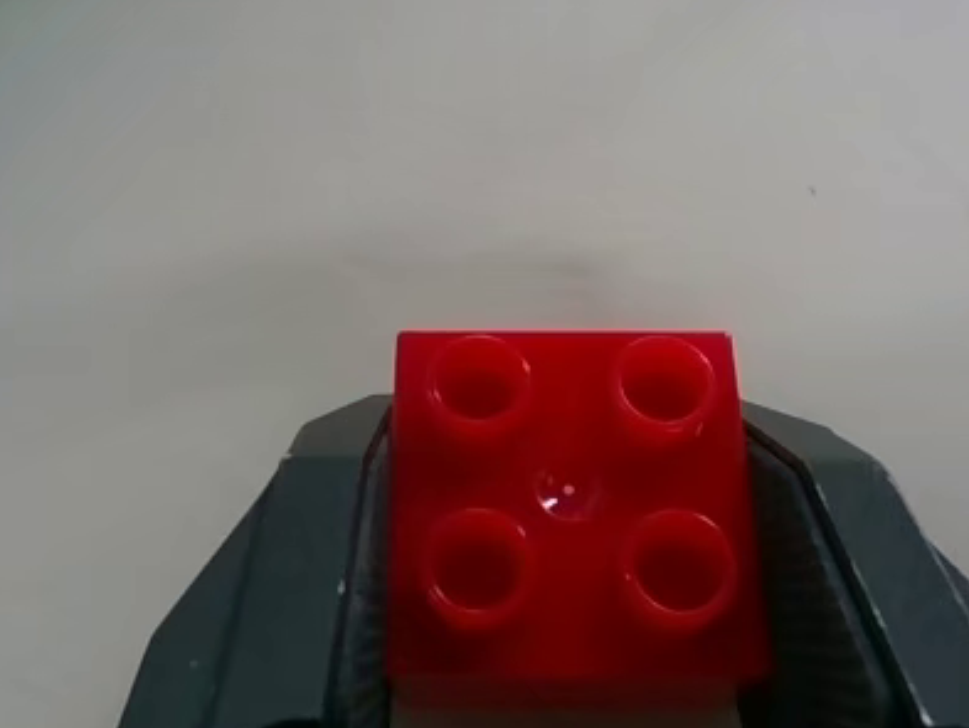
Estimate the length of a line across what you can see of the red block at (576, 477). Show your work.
True span ~ 3.3 cm
Endpoints: (576, 331), (576, 704)
Span in pixels = 704 - 331 = 373 px
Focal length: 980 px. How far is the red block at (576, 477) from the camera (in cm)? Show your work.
Depth = focal length * true span / span in pixels = 980 * 3.3 / 373 = 8.7 cm
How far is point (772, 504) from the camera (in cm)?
8.1
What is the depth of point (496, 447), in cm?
8.7
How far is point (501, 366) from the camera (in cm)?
8.9
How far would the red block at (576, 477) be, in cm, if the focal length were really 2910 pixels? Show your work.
Depth = focal length * true span / span in pixels = 2910 * 3.3 / 373 = 25.7 cm
